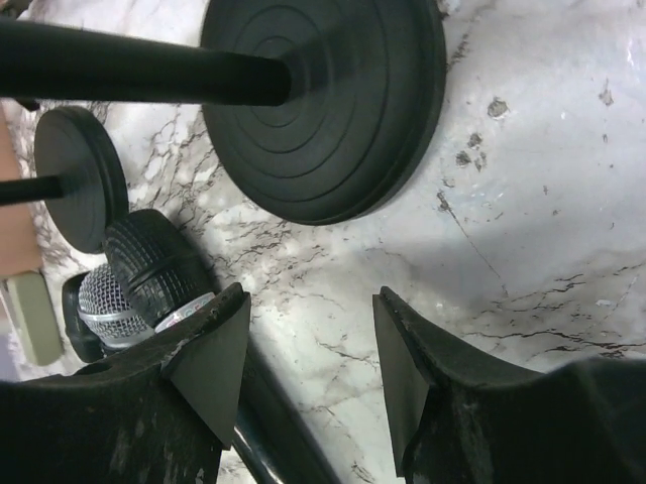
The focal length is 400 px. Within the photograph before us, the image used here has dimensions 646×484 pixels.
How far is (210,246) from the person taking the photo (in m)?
0.231

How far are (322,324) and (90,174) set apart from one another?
19.0 cm

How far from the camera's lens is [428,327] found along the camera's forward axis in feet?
0.329

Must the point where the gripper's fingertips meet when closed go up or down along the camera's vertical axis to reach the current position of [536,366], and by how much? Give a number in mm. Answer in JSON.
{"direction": "down", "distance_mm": 24}

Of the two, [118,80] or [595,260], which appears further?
[595,260]

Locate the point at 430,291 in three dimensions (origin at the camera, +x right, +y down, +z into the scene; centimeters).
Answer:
(4.1, 1.9, 15.6)

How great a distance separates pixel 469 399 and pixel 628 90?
0.348 feet

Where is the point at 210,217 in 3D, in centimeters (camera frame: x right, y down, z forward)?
(-6.6, -1.6, 22.4)

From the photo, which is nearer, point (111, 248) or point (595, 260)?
point (595, 260)

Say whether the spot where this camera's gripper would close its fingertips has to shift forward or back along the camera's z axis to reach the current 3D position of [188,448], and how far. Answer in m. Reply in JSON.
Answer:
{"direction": "back", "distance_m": 0.067}

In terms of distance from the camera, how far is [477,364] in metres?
0.074

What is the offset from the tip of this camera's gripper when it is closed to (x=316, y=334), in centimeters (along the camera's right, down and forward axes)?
(0.1, 2.5, 5.0)

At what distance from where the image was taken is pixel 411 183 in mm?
149

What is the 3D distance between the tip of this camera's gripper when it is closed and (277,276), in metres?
0.059

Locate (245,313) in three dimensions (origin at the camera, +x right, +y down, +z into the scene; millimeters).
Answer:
(-28, 24, 137)

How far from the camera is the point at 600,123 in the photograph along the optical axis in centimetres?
11.1

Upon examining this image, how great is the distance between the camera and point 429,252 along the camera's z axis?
0.498 feet

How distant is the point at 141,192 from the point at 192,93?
167 millimetres

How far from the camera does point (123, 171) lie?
267 millimetres

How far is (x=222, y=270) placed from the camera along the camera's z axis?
0.230 meters

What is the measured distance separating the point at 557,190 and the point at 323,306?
11.1cm

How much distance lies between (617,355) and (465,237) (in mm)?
59

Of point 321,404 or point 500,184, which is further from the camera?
point 321,404

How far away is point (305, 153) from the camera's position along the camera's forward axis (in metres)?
0.147

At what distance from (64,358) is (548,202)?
50.7cm

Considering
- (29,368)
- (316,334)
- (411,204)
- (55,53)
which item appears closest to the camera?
(55,53)

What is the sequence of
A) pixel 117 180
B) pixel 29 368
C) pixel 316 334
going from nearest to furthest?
1. pixel 316 334
2. pixel 117 180
3. pixel 29 368
